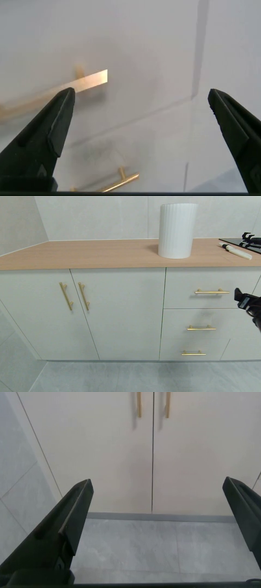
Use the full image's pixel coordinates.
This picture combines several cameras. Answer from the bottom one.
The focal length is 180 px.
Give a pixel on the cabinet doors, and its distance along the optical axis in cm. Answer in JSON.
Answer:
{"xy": [149, 446], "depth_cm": 60.1}

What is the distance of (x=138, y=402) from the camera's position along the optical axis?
490 millimetres

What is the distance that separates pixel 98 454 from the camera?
2.127 ft

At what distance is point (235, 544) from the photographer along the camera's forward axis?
2.647 feet

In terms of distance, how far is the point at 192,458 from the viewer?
2.000 ft

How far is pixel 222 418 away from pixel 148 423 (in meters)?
0.222

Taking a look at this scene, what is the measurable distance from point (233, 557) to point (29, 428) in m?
0.964

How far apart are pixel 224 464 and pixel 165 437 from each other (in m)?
0.242

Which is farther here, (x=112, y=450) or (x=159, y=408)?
(x=112, y=450)

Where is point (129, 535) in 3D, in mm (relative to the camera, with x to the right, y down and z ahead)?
(-3, 236, 916)

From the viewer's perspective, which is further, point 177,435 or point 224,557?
point 224,557

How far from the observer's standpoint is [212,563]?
29.86 inches

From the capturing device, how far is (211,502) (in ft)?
2.444

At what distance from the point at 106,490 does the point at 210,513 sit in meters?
0.482

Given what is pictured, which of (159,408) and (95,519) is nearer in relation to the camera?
(159,408)

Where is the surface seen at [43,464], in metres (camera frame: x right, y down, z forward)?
(-0.335, -0.098, 0.713)

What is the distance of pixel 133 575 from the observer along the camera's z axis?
2.499 ft

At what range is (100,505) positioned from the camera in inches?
32.75
